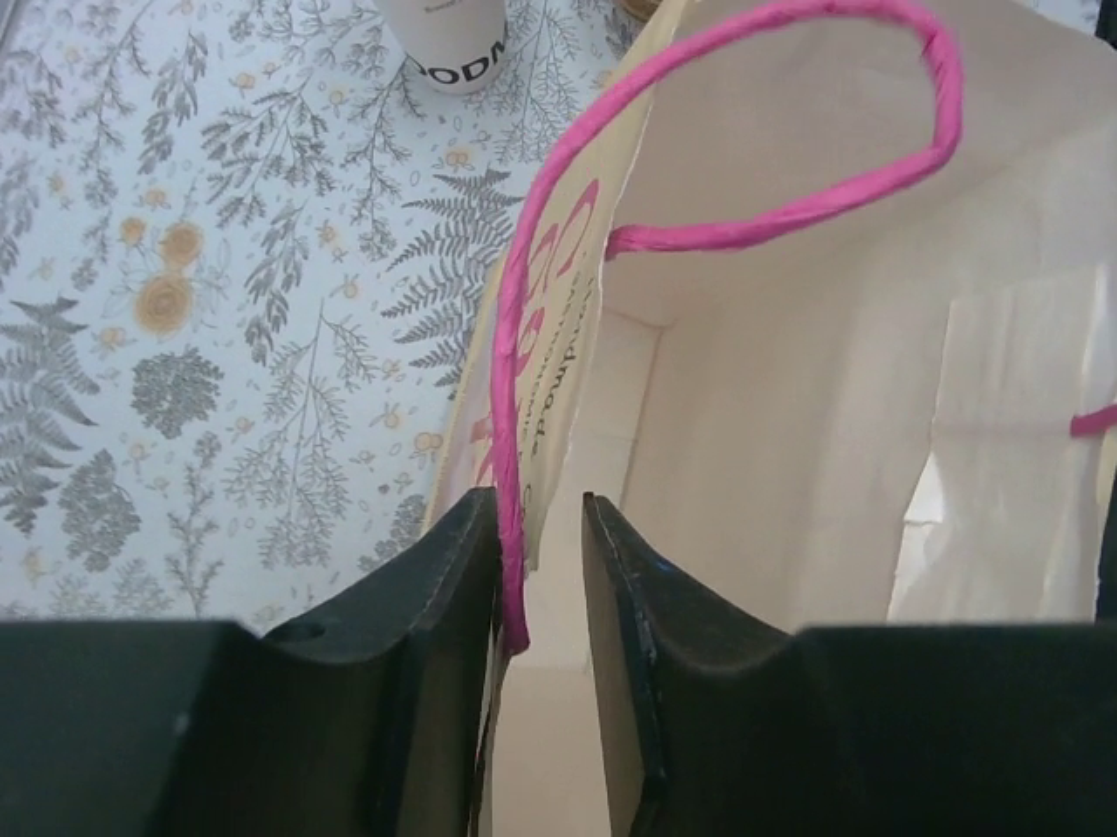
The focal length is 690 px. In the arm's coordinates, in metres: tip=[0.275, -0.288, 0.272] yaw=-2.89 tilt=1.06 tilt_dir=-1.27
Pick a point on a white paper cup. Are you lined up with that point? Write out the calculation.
White paper cup: at (456, 39)
Going straight down, the gripper lands at: (538, 507)
Error right in the image ~ -0.068 m
Error up in the image ~ 0.271 m
Image right, in the arm's axes = (cos(yaw), sin(yaw)) = (cos(-2.89), sin(-2.89)) = (-0.969, -0.249)
Image up, in the arm's axes = (-sin(yaw), cos(yaw)) = (0.249, -0.969)
Move = error right * image right + error up * image up = -0.068 * (-0.969, -0.249) + 0.271 * (0.249, -0.969) = (0.133, -0.246) m
Target = tip + move = (0.275, -0.288) + (0.133, -0.246) = (0.408, -0.534) m
Length of the move = sqrt(0.133**2 + (-0.246)**2) = 0.280 m
Lined up (within 0.02 m)? 0.280 >= 0.02, so no
